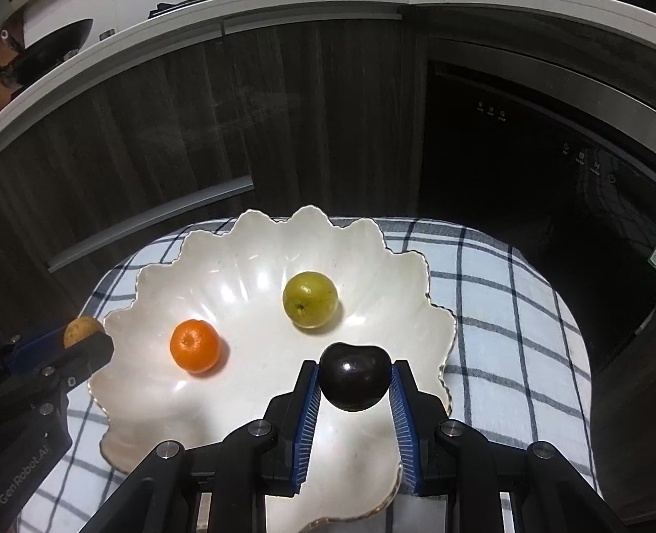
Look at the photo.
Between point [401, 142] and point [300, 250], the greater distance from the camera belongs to point [401, 142].
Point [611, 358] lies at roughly 307 mm from the camera.
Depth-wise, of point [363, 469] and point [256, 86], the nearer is point [363, 469].
